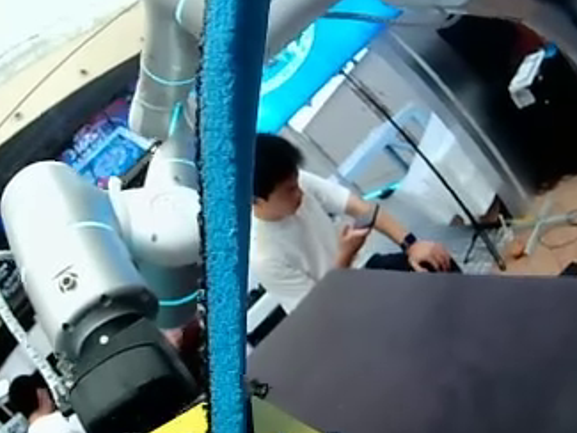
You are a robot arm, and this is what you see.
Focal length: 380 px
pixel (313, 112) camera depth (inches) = 168.4
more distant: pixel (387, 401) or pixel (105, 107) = pixel (105, 107)
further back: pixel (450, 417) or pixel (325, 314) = pixel (325, 314)
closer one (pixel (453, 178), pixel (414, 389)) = pixel (414, 389)
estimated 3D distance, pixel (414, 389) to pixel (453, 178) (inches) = 65.8
